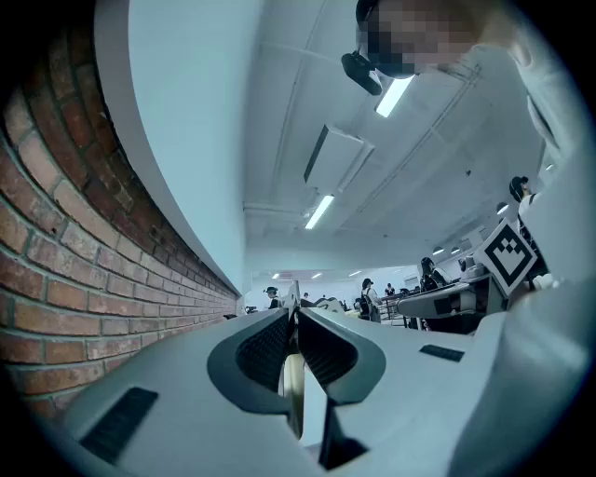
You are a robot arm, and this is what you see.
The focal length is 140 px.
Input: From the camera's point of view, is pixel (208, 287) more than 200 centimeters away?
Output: No.
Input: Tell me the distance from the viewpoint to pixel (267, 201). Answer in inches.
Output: The depth is 114.5 inches.
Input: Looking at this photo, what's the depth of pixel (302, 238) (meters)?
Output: That's 4.448 meters.
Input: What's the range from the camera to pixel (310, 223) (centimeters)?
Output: I'd estimate 333.3 centimeters.
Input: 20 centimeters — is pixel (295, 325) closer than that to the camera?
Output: Yes.
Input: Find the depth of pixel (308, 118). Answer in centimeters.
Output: 161.0 centimeters, roughly.
